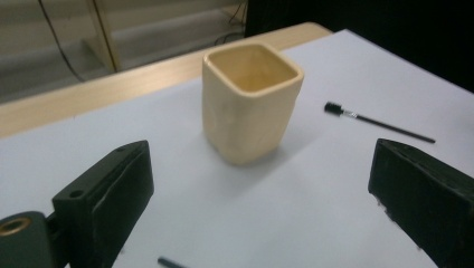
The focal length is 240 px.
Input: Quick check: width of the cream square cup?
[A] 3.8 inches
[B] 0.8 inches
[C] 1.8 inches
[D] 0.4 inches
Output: A
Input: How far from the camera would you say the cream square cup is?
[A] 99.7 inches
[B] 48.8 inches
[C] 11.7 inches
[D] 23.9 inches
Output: C
